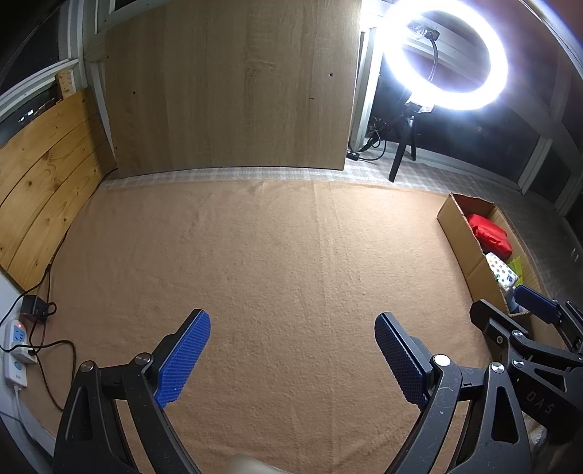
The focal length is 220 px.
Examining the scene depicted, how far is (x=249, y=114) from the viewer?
0.38m

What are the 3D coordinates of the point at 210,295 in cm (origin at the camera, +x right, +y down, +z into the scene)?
(-10.4, 5.9, 26.5)

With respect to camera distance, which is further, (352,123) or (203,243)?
(352,123)

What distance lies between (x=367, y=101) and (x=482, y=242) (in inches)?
15.53

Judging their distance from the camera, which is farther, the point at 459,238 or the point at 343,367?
the point at 459,238

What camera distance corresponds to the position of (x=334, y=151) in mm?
435

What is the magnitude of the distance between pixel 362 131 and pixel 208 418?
61.5cm

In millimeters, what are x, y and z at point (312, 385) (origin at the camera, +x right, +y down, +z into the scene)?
(20, 145, 207)

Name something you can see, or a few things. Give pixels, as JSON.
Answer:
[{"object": "white power strip", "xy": [16, 350]}]

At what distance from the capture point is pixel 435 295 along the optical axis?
28.0 centimetres

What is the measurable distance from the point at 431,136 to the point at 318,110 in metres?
0.42

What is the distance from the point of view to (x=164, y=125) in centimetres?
36.6

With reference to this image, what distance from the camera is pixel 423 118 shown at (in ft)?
1.61

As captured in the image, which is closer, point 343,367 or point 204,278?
point 343,367

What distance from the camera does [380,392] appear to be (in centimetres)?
20.0

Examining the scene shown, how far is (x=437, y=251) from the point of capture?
1.092ft

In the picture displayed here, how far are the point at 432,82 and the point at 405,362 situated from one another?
0.51 meters

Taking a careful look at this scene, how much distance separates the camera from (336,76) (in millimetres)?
330
